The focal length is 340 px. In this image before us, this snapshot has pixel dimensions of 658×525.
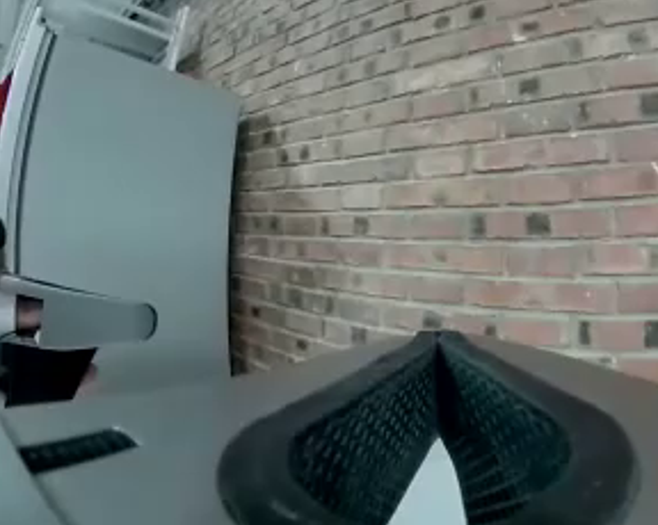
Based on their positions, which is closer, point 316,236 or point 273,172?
point 316,236

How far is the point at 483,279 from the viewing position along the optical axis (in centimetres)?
55.5

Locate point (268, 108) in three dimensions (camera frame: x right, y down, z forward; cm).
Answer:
(-19.0, -42.5, 94.3)

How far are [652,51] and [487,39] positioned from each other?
0.296 m

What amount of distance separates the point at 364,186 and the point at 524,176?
13.26 inches

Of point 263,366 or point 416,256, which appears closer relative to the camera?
point 416,256

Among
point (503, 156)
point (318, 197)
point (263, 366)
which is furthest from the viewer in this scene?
point (263, 366)

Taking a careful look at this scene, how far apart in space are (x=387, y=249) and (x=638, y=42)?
23.44 inches

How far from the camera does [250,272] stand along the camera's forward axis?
1.021 metres

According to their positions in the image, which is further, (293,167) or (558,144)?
(293,167)

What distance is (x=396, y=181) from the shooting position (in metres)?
0.660

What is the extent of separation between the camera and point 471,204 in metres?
0.553

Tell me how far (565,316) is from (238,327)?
34.72 inches

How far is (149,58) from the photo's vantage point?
1411mm

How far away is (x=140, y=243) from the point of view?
31.21 inches

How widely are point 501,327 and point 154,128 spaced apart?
2.745ft

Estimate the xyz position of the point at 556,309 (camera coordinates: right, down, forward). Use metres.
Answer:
(0.344, 0.092, 0.473)

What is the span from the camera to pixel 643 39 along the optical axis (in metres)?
0.306

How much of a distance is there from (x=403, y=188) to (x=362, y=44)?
370 mm

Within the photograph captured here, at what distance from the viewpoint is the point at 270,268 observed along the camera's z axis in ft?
3.132

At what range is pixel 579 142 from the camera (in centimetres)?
41.2

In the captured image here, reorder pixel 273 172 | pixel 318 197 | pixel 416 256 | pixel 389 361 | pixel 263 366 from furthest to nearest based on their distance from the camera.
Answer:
pixel 263 366 → pixel 273 172 → pixel 318 197 → pixel 416 256 → pixel 389 361

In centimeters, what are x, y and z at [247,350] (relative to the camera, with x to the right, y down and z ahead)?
(-23.5, 25.4, 106.0)
